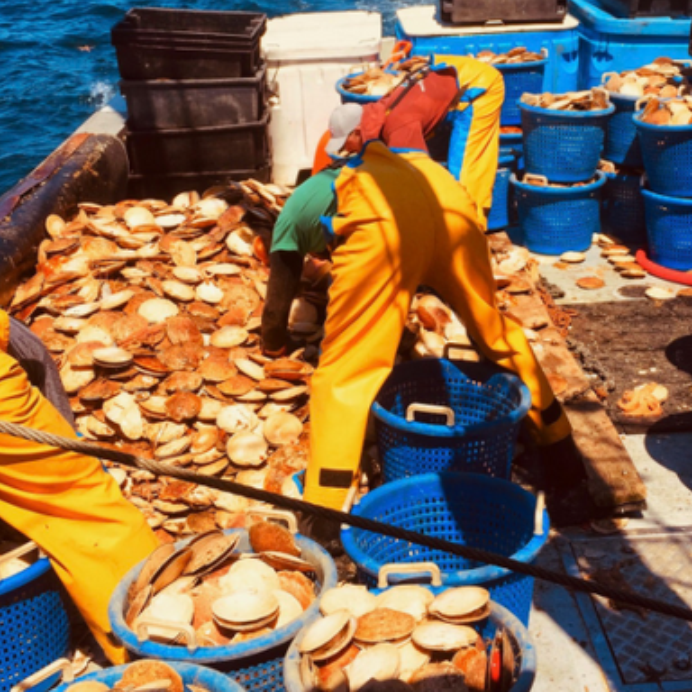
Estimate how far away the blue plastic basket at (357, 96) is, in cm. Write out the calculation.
Edge pixels: (339, 96), (382, 96)
Real span ≈ 26.4 cm
Span in the image = 382 - 339 = 43 px
Focal length ≈ 980 px
Distance from the camera = focal length * real span / span in the image = 980 * 26.4 / 43 = 601.7 cm
